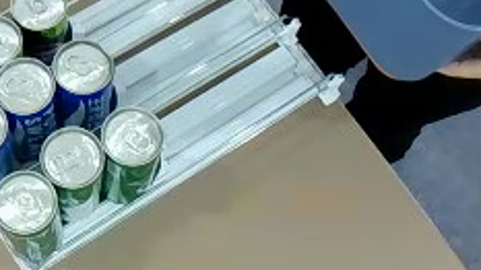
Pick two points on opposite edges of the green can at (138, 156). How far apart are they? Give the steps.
Physical size ≈ 4.3 cm
Endpoints: (106, 156), (159, 156)
Size in the image = 159 − 106 = 53 px
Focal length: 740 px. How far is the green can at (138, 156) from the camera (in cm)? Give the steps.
Distance = focal length × physical size ÷ size in the image = 740 × 4.3 ÷ 53 = 60.0 cm
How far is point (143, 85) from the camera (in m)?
0.768
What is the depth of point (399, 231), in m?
0.742
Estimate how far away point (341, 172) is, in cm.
75.9
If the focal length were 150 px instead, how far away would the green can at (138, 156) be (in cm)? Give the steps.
Distance = focal length × physical size ÷ size in the image = 150 × 4.3 ÷ 53 = 12.2 cm
